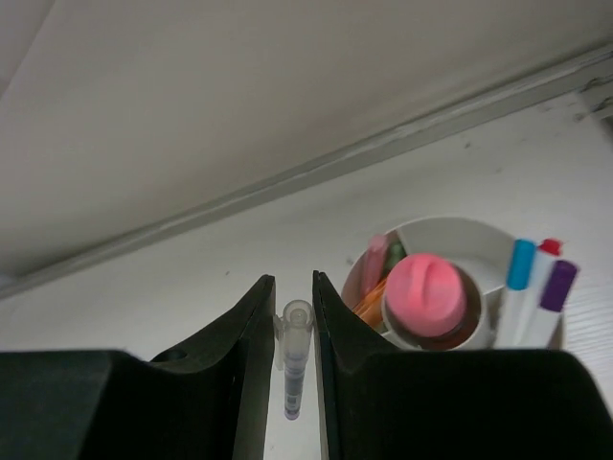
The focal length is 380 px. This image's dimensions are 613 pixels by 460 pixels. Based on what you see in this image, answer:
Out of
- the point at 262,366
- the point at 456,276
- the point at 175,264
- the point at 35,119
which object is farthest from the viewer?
the point at 175,264

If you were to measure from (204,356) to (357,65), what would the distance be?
1.233ft

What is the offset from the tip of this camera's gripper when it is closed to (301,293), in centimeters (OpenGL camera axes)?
(-0.3, -4.8, -26.9)

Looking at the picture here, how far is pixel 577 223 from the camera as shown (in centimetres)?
32.6

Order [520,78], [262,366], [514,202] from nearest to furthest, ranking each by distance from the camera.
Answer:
1. [262,366]
2. [514,202]
3. [520,78]

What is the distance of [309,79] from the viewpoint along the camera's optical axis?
39.3 centimetres

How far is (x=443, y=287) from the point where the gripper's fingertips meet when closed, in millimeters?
95

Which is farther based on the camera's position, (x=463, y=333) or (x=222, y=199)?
(x=222, y=199)

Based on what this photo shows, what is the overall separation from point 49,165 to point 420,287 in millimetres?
468

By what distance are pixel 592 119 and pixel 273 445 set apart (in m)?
0.44

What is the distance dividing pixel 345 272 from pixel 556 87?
29.7 cm

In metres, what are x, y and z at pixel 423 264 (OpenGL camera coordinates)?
(0.063, -0.018, -0.208)

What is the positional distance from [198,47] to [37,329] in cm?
53.6

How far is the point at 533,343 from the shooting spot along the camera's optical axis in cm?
22.1

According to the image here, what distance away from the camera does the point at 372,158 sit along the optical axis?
459 mm

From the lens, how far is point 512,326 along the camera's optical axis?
0.736 feet

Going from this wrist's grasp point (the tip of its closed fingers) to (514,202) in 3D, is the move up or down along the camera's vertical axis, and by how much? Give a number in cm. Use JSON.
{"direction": "up", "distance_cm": 4.8}

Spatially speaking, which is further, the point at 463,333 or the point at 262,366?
the point at 463,333

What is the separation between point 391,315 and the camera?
0.24 m

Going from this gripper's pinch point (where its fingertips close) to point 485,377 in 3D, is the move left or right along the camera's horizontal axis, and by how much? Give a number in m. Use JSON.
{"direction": "right", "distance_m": 0.020}

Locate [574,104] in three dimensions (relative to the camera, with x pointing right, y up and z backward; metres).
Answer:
(0.266, 0.128, -0.374)

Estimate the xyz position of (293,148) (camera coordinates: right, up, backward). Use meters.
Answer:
(-0.019, 0.107, -0.481)

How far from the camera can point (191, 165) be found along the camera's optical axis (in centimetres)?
48.8

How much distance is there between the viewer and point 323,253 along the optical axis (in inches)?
16.87

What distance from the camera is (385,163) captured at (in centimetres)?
44.4

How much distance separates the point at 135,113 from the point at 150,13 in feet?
0.39

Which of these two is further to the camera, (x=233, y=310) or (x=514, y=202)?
(x=514, y=202)
